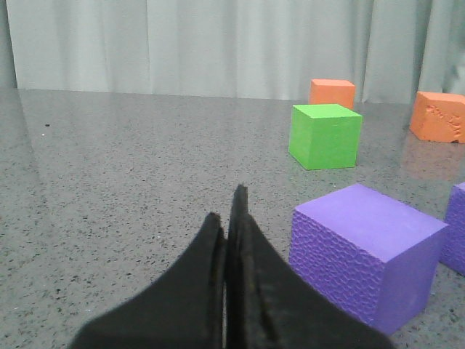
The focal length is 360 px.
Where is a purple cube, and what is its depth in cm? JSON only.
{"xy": [363, 251], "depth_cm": 17.2}
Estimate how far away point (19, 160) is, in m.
0.412
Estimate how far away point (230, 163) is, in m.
0.420
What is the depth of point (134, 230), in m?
0.285
